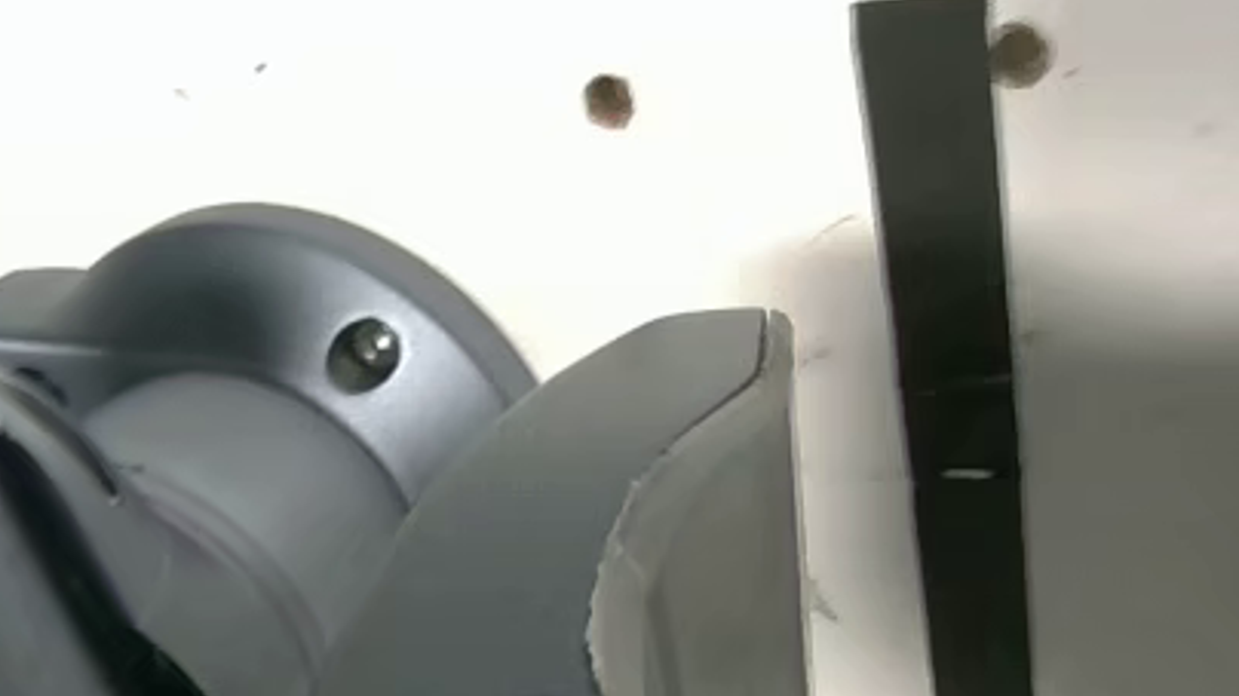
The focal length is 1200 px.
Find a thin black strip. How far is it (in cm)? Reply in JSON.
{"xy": [921, 47], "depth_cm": 17.5}
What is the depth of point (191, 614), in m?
0.168
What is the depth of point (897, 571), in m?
0.225
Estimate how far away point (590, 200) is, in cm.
19.9
